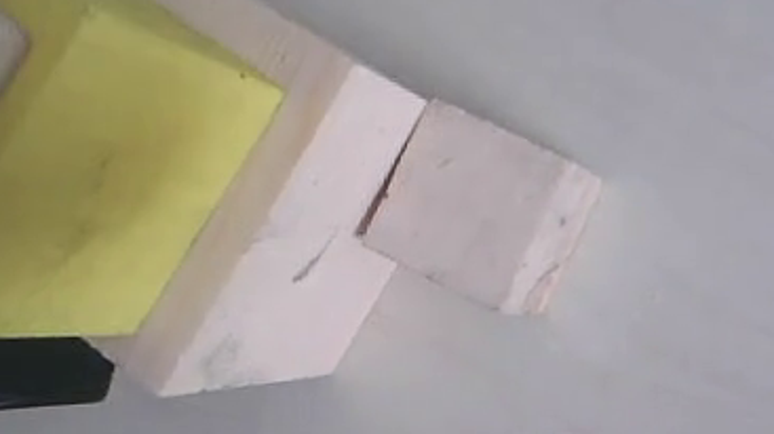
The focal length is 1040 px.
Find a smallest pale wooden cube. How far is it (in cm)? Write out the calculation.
Position in the image: (481, 211)
Endpoints: (446, 285), (520, 138)
Span in pixels = √((520 − 446)² + (285 − 138)²) = 165 px
Actual span ≈ 3.8 cm
Depth = focal length × actual span / span in pixels = 1040 × 3.8 / 165 = 24.0 cm
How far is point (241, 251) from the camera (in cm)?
20.9
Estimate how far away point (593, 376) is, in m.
0.269
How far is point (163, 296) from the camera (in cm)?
21.1
